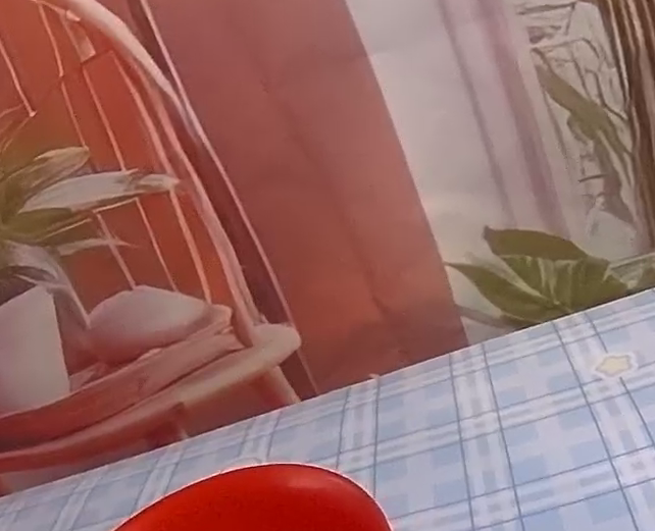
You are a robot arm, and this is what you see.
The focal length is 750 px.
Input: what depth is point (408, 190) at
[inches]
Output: 19.3 inches
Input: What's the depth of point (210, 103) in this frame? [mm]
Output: 468 millimeters
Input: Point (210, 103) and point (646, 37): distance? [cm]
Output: 27.1 centimeters
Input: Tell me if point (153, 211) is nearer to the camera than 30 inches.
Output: Yes
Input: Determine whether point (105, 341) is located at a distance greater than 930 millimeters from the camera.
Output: No
